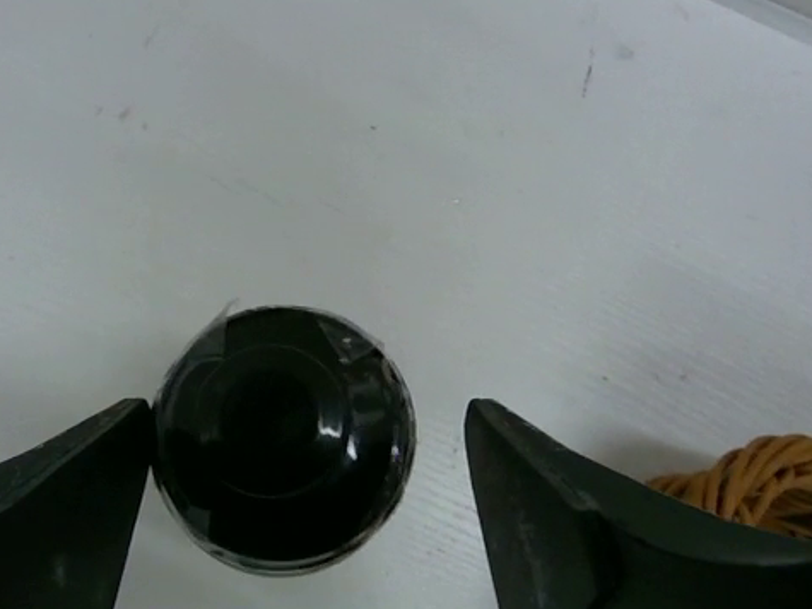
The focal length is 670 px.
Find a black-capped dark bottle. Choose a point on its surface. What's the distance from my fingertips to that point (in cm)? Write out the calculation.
Where the fingertips would meet: pixel (306, 415), depth ≈ 14.9 cm
Black-capped dark bottle: pixel (282, 437), depth ≈ 13.4 cm
Ahead = object depth - fingertip depth = 13.4 - 14.9 = -1.5 cm
Right of the fingertips ≈ -0.4 cm
Down from the fingertips ≈ 0.3 cm
Straight-line distance = sqrt(ahead^2 + right^2 + down^2) = sqrt((-1.5)^2 + (-0.4)^2 + 0.3^2) = 1.6 cm
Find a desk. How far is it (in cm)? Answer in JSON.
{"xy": [305, 129], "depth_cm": 27.8}
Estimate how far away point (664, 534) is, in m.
0.07
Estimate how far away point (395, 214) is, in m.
0.27
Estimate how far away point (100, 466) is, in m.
0.12
